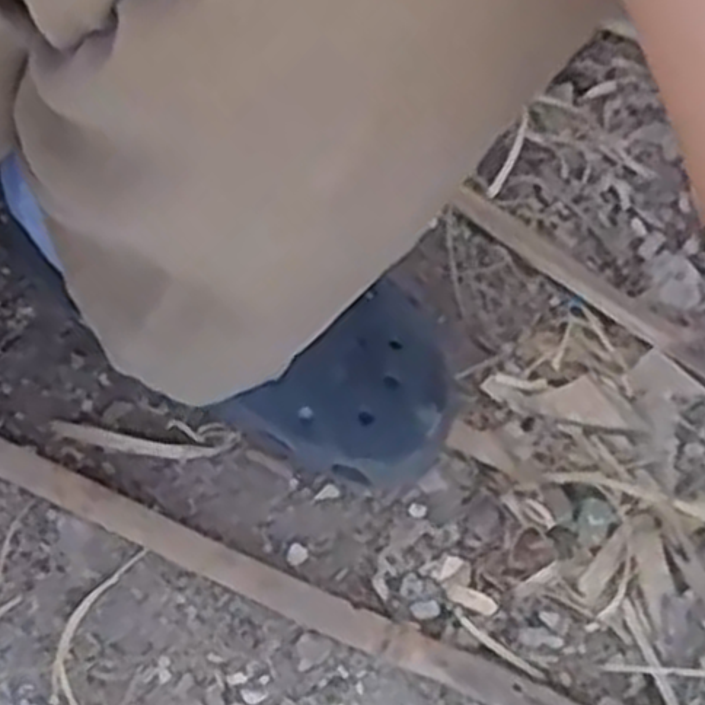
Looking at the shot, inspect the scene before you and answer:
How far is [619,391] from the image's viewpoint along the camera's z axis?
2.107 ft

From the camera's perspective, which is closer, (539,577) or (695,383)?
(539,577)

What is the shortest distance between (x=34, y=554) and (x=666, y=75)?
0.468m

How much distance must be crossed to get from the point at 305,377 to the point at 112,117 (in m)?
0.338

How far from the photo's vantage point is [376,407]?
58.2cm

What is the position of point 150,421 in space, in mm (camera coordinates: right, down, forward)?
(-110, 37, 627)

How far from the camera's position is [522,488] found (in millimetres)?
614

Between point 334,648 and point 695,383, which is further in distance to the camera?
point 695,383

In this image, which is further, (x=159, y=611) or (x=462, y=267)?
(x=462, y=267)

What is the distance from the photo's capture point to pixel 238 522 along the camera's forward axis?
606mm

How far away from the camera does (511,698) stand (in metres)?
0.559

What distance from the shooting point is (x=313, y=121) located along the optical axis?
0.235 metres

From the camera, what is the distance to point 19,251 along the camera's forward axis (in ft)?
2.225

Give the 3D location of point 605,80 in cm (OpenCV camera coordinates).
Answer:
(14.9, -16.0, 73.9)

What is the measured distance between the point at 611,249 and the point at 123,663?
1.169ft

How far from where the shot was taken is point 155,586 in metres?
0.587

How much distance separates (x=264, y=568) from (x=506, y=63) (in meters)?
0.384

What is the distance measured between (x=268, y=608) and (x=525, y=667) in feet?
0.425

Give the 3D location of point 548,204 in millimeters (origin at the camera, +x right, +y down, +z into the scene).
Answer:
(111, -83, 699)

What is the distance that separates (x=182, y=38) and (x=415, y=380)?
38.9cm

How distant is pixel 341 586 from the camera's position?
1.934ft
